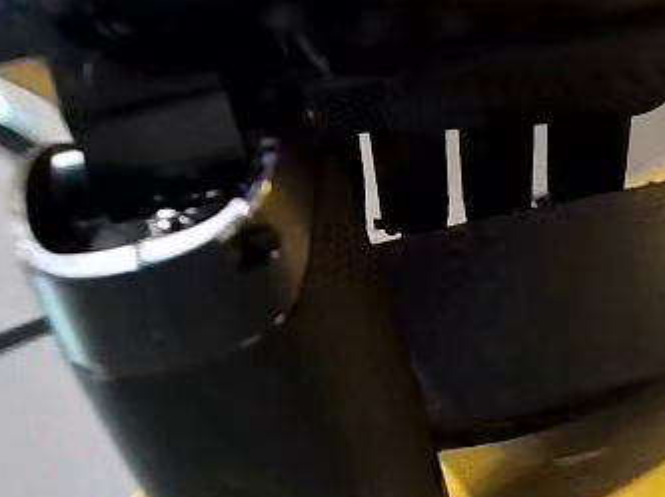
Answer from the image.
[INFO] depth reading for the spot at column 238, row 226: 54 millimeters
[INFO] the spot at column 622, row 286 depth estimate: 81 millimeters
[INFO] depth reading for the spot at column 206, row 468: 62 millimeters
[INFO] straight-line distance the spot at column 238, row 226 to the spot at column 502, row 342: 44 millimeters
[INFO] sensor-to-spot at column 502, row 342 distance: 81 millimeters
[INFO] lens-to-spot at column 334, row 90 distance: 62 millimeters
